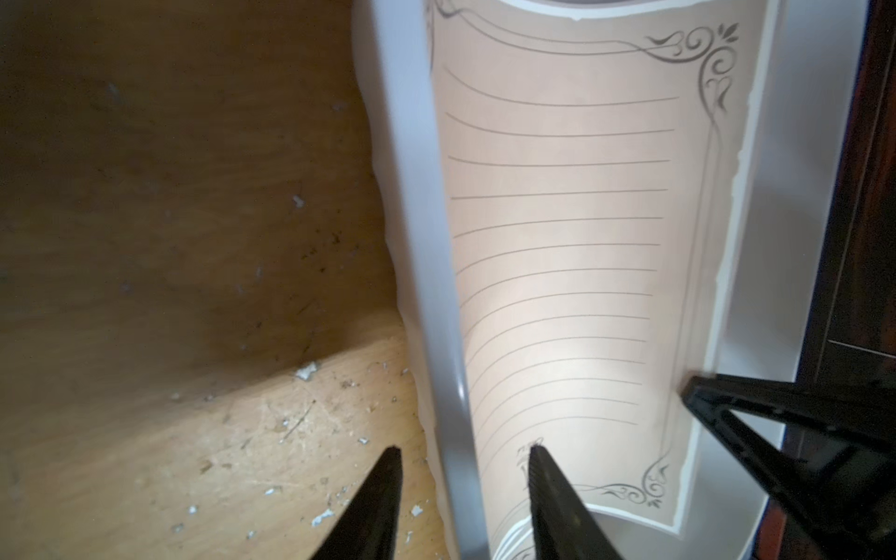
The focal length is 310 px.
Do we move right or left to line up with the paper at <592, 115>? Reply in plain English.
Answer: Aligning the TCP with the paper at <592, 115> requires a shift to the right.
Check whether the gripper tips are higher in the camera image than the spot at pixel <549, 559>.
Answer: Yes.
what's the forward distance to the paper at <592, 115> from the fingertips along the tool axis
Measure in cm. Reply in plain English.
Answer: The forward offset of the paper at <592, 115> from the gripper's fingertips along the tool axis is 8.9cm.
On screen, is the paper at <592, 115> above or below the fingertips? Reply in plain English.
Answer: In the camera image, the paper at <592, 115> is above the fingertips.
